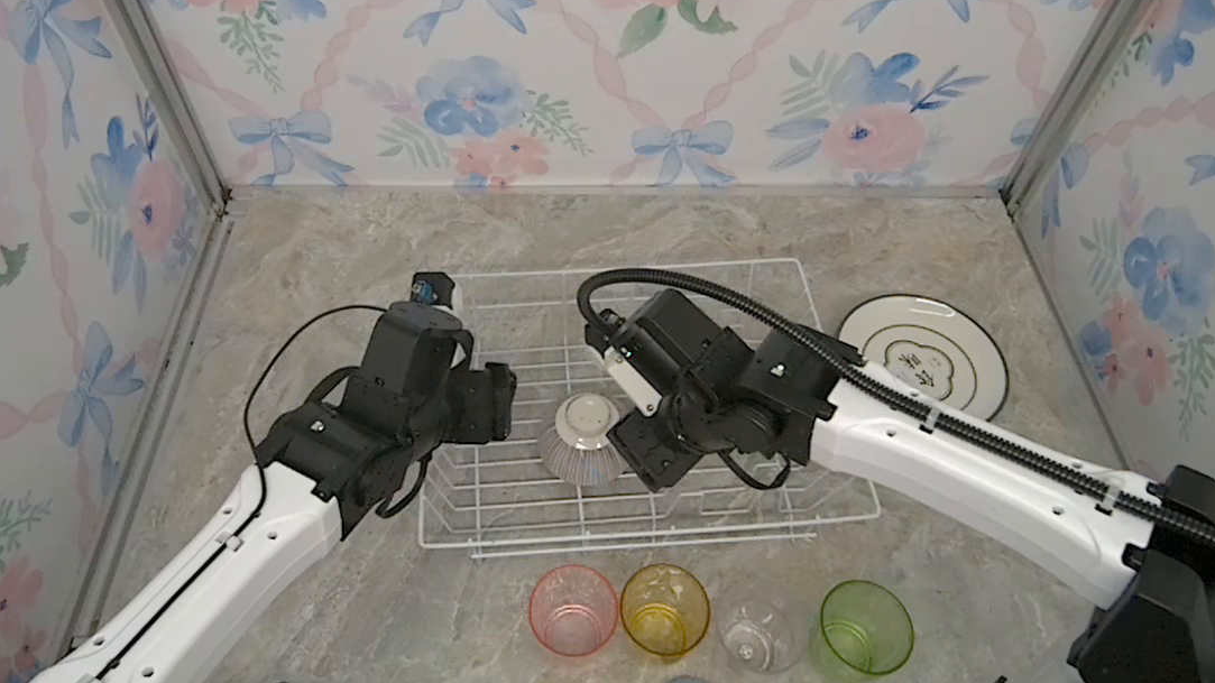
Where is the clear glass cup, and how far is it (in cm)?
(765, 633), 83.4 cm
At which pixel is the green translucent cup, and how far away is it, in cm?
(864, 630), 83.7 cm
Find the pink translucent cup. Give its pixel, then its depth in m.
(573, 609), 0.853 m
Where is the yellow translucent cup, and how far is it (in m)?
(664, 607), 0.849 m
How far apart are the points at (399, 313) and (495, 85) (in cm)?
59.4
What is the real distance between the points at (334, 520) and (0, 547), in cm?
48.7
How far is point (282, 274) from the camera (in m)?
1.131
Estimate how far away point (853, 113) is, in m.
1.162
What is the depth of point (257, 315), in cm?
109.0
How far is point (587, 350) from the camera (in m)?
1.061
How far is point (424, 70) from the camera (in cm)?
110.4
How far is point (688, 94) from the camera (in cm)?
114.3
